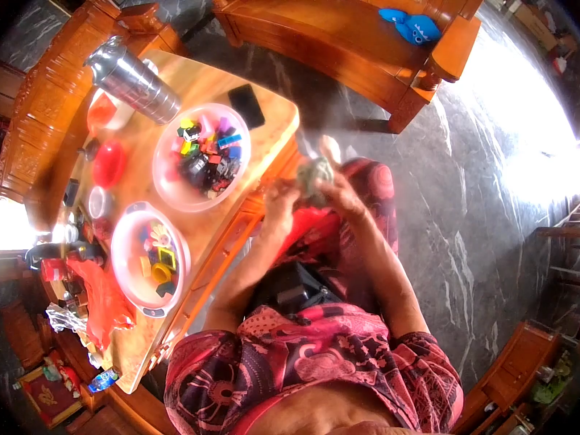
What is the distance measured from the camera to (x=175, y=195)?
1.751 feet

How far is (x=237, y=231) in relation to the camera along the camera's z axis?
87.7 centimetres

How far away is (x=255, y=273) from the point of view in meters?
0.398

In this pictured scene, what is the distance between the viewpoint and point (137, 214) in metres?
0.507

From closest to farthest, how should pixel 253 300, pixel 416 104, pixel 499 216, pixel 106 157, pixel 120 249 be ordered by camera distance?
pixel 253 300 < pixel 120 249 < pixel 106 157 < pixel 416 104 < pixel 499 216

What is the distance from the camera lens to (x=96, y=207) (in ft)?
1.865

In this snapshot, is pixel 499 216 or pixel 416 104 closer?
pixel 416 104

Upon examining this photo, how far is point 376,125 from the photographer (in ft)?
3.634

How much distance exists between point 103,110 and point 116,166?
29.9 cm

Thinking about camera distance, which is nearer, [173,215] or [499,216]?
[173,215]

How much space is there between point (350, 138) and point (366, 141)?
0.094 metres

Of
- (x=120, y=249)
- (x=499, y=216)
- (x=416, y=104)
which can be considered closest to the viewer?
(x=120, y=249)

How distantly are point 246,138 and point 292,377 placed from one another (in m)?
0.476

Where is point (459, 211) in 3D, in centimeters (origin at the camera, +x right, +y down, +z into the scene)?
(100.1, -3.8, 104.1)

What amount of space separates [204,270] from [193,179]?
0.448m

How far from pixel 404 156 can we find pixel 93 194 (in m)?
1.462

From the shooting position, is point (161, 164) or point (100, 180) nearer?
point (161, 164)

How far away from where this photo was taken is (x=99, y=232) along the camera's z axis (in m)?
0.584

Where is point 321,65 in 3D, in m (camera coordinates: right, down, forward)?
(0.163, -0.809, 0.977)

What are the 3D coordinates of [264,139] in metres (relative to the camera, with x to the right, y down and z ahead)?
(-0.069, -0.210, 0.579)

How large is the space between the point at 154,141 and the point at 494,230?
1932 mm

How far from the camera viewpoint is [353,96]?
44.96 inches

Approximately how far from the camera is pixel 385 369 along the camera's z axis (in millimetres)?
213
